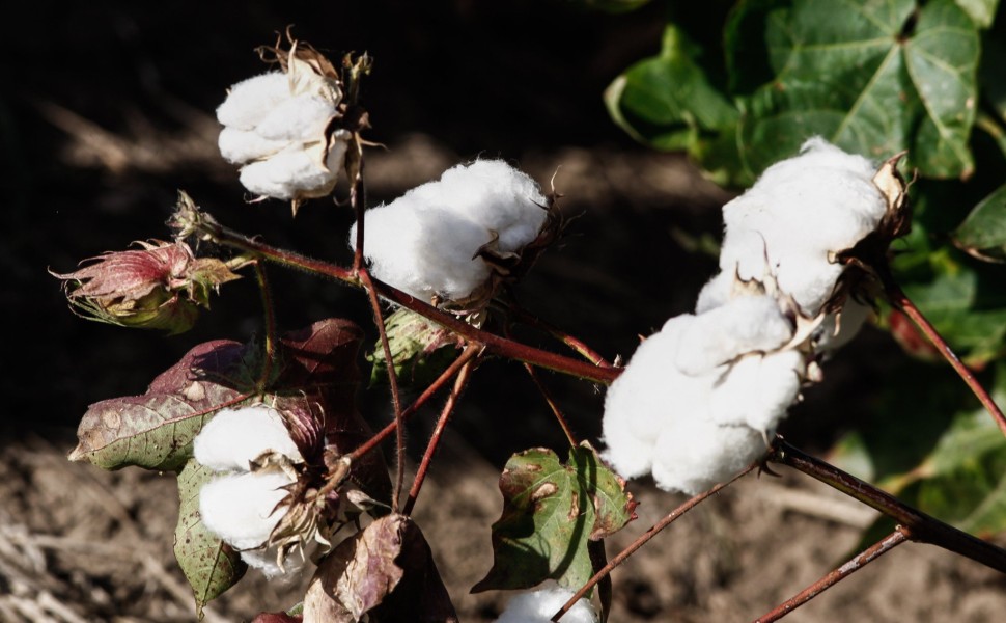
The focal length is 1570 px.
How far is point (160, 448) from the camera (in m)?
0.474
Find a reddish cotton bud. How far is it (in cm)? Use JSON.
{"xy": [145, 286], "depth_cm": 43.4}
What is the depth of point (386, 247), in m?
0.476
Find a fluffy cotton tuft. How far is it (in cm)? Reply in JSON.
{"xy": [452, 228], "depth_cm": 46.9}
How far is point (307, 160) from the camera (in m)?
0.422
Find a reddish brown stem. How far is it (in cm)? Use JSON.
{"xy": [394, 387], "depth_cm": 43.3}
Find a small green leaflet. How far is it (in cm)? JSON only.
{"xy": [553, 517], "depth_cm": 47.7}
